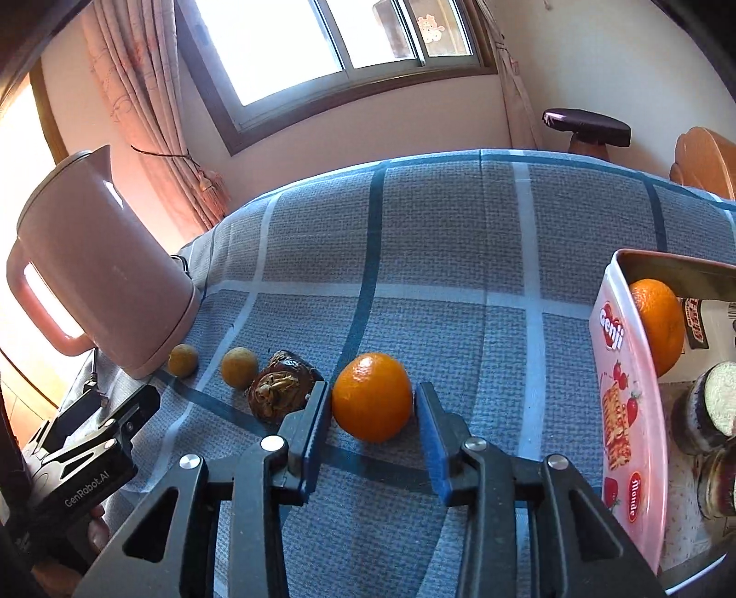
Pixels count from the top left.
Q: the point at column 257, row 176 further than 200 cm from cam
Reply YES or NO.
A: NO
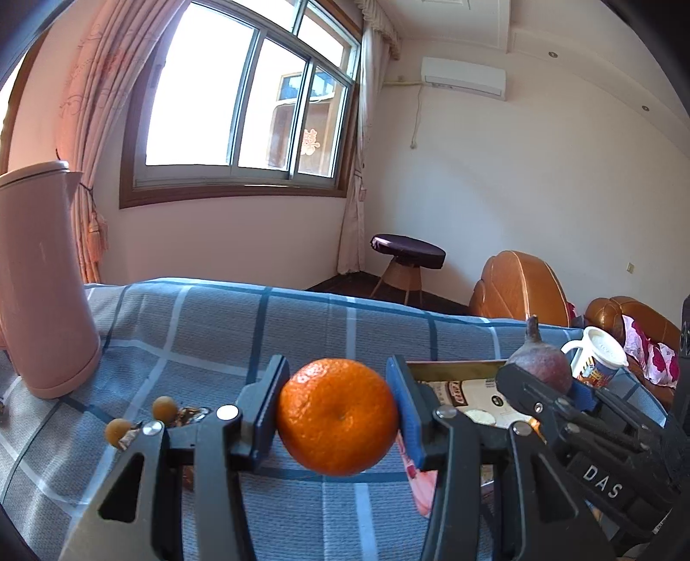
Q: the point at column 313, row 371 further than 6 cm from cam
Reply YES or NO.
A: YES
